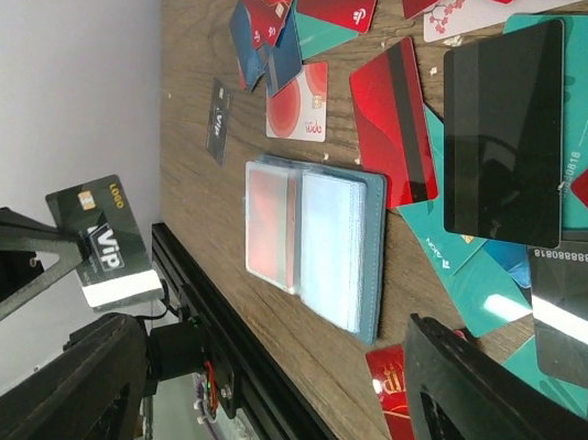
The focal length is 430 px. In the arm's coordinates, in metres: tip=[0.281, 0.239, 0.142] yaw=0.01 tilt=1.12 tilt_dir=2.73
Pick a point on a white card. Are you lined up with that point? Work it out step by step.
White card: pixel (295, 112)
Spot straight below the gripper: (582, 272)
Error right in the image: about -0.201 m
Error up in the image: about 0.076 m
Image right, in the arm's axes = (cos(yaw), sin(yaw)) = (cos(0.01), sin(0.01)) = (1.000, 0.010)
Image up, in the arm's axes = (-sin(yaw), cos(yaw)) = (-0.010, 1.000)
Move = error right * image right + error up * image up = -0.201 * (1.000, 0.010) + 0.076 * (-0.010, 1.000) = (-0.202, 0.074) m
Target = tip + move = (0.281, 0.239) + (-0.202, 0.074) = (0.079, 0.313) m
Distance to move = sqrt((-0.202)^2 + 0.074^2) = 0.215 m
Lined up (within 0.02 m)? 0.215 >= 0.02, so no
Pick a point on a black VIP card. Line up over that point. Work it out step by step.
Black VIP card: pixel (119, 277)
Spot straight below the gripper: (582, 272)
Error right in the image: about -0.204 m
Error up in the image: about -0.036 m
Image right, in the arm's axes = (cos(yaw), sin(yaw)) = (cos(0.01), sin(0.01)) = (1.000, 0.010)
Image up, in the arm's axes = (-sin(yaw), cos(yaw)) = (-0.010, 1.000)
Move = error right * image right + error up * image up = -0.204 * (1.000, 0.010) + (-0.036) * (-0.010, 1.000) = (-0.204, -0.038) m
Target = tip + move = (0.281, 0.239) + (-0.204, -0.038) = (0.077, 0.201) m
Distance to move = sqrt((-0.204)^2 + (-0.038)^2) = 0.208 m
Lined up before moving (within 0.02 m)? 0.208 >= 0.02, so no
